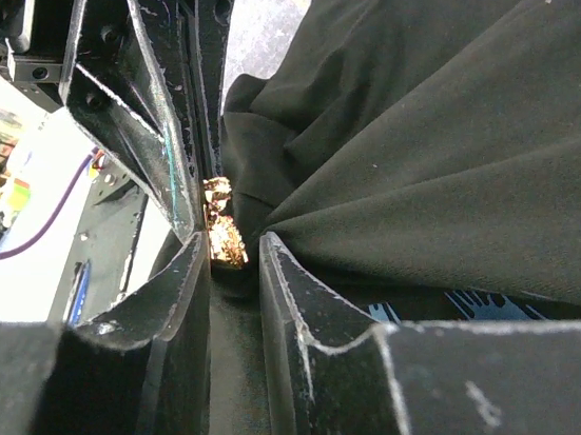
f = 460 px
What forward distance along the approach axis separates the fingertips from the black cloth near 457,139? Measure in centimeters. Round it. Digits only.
3
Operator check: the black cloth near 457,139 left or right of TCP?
right
